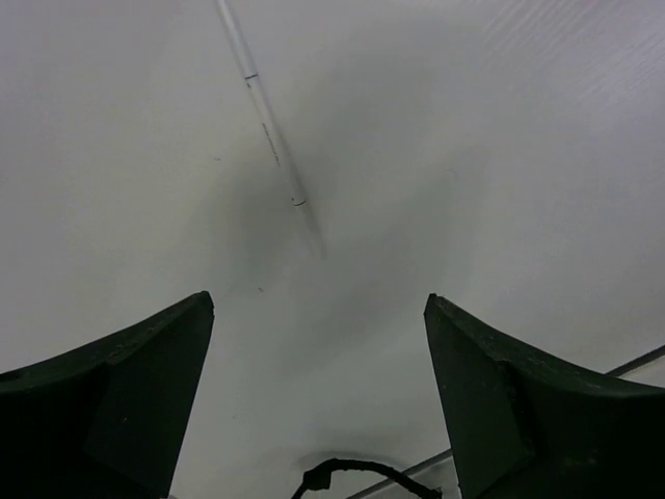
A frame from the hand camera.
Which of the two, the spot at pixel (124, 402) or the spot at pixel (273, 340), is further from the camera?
spot at pixel (273, 340)

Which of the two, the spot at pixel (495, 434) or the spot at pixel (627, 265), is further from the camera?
spot at pixel (627, 265)

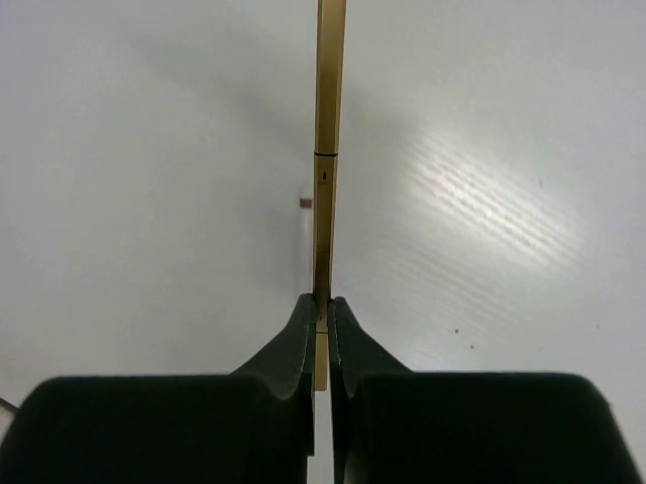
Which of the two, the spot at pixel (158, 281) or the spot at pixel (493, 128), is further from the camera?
spot at pixel (158, 281)

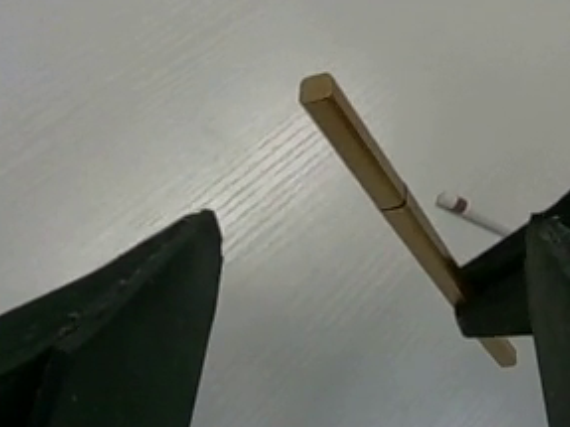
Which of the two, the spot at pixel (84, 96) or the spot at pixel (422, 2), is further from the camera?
spot at pixel (422, 2)

